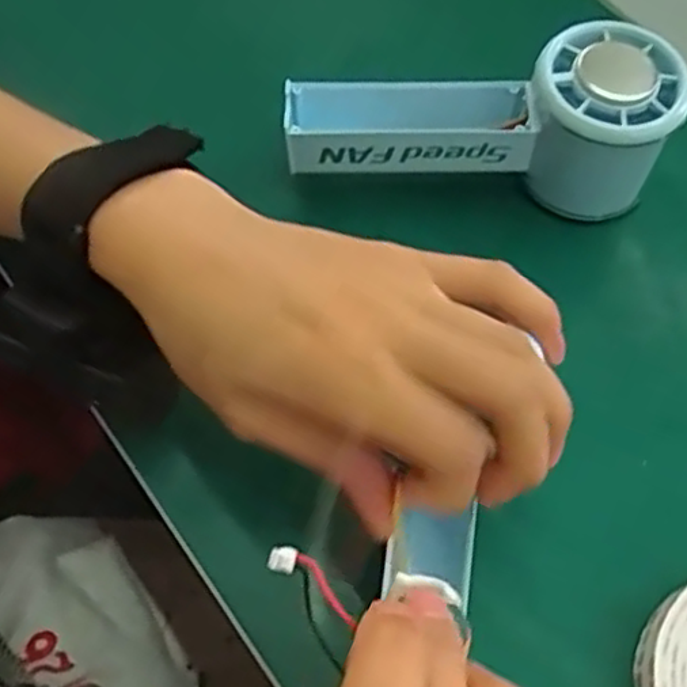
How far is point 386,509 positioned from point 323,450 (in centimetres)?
2.3

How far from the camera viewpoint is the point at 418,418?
215 mm

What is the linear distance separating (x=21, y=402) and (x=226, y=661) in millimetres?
483

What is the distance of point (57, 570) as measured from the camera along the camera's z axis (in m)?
0.445

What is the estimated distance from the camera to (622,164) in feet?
0.985

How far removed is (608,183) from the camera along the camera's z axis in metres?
0.312

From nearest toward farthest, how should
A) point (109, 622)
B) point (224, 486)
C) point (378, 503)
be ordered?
point (378, 503) → point (224, 486) → point (109, 622)

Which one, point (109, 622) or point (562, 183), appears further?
point (109, 622)

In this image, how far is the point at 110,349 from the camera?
265 mm

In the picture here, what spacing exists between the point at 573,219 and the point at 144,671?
296 millimetres

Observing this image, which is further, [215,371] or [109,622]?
[109,622]

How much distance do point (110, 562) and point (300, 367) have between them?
0.285m

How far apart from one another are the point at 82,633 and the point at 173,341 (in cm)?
23.8

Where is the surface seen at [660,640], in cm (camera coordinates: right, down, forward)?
(9.7, 9.0, 25.4)

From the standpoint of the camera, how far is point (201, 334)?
236 millimetres

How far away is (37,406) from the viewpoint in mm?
844

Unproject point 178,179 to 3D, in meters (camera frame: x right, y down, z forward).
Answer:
(-0.052, -0.053, 0.269)

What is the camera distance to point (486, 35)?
0.437 metres

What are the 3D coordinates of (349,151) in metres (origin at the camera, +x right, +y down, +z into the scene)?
(0.003, -0.074, 0.320)

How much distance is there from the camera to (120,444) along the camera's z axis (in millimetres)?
304

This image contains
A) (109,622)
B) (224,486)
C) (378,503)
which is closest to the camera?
(378,503)

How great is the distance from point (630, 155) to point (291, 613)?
198 mm
